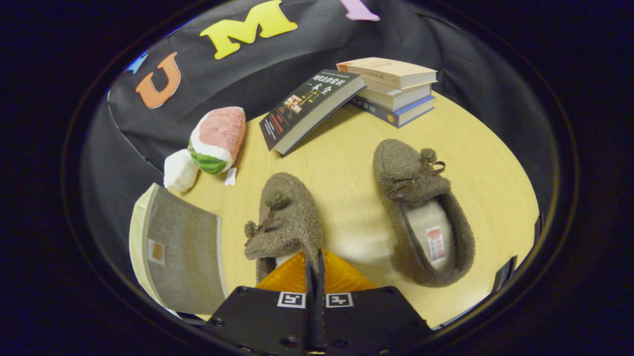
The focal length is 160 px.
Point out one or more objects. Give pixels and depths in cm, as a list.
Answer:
- wooden table (346, 162): 29.4 cm

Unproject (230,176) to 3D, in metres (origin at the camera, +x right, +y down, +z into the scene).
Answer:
(-0.241, -0.013, 0.371)

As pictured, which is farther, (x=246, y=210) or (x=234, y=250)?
(x=246, y=210)

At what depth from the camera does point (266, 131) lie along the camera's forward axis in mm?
374

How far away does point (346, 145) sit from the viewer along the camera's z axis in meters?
0.325

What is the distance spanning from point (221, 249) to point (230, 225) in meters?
0.066

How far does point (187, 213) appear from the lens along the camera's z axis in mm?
205

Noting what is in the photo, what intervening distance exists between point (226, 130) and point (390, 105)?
0.409 meters

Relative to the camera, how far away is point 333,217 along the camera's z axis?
0.232 m

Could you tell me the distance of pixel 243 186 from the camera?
0.338 m

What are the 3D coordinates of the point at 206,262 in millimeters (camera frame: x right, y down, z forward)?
(-215, 177, 196)

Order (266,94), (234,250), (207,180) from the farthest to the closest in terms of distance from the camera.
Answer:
(266,94)
(207,180)
(234,250)

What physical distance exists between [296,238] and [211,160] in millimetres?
317

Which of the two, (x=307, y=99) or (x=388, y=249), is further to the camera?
(x=307, y=99)

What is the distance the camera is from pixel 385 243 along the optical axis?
0.184 m

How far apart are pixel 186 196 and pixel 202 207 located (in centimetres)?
16.1

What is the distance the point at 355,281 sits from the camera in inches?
3.30

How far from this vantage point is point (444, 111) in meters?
0.314
